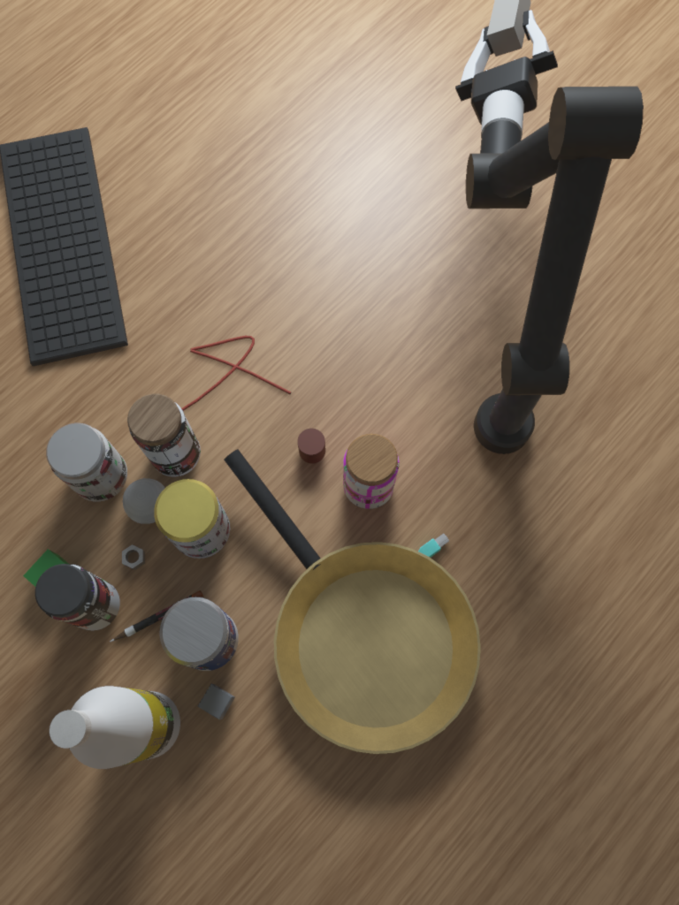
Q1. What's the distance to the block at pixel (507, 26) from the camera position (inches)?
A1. 38.9 in

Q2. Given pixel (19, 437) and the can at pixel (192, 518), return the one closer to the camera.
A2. the can at pixel (192, 518)

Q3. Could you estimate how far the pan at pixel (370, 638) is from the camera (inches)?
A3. 39.4 in

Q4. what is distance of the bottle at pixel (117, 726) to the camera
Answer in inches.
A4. 29.9 in

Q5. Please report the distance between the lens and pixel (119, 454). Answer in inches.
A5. 41.2 in

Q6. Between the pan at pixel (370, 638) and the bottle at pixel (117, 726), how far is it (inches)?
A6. 13.4 in

